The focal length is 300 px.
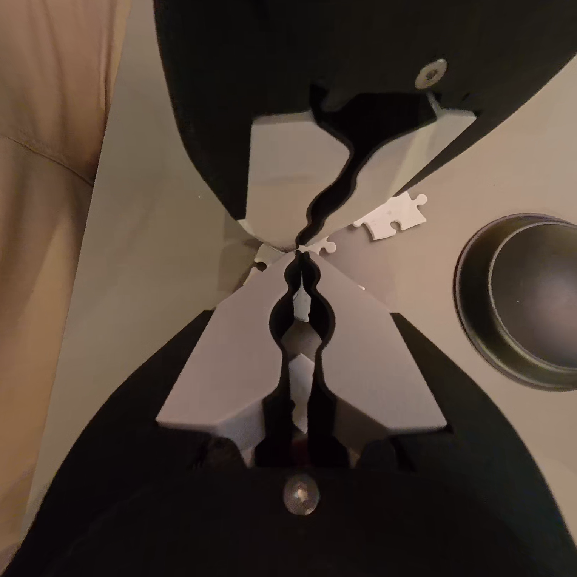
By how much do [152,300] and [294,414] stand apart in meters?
0.087

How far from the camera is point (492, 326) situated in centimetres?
13.9

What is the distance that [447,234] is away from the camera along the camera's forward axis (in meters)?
0.158

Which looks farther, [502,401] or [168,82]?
[502,401]

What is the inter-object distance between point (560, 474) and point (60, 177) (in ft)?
1.051

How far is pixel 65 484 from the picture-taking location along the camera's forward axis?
56 mm

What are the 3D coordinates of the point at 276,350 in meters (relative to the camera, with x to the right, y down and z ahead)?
(-0.003, 0.017, 0.082)

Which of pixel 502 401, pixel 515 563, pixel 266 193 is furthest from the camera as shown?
pixel 502 401

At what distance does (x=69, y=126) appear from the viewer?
0.216m

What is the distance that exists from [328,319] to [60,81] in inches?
9.93

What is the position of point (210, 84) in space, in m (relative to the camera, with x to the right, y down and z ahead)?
(-0.013, -0.034, 0.050)

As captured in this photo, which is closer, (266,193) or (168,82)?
(168,82)

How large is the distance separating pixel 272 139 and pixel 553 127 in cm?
20.1

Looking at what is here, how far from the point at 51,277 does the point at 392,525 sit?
202 millimetres

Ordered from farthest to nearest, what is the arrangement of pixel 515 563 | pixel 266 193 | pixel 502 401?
pixel 502 401 > pixel 266 193 > pixel 515 563

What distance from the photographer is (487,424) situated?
6.3 cm

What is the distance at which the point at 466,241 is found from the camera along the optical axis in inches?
6.19

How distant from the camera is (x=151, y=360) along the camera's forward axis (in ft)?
0.263

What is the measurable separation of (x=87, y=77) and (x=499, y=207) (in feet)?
0.944

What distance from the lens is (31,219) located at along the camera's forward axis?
0.180 m

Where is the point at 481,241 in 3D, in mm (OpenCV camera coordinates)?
(100, -24, 152)

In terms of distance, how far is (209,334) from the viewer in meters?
0.088
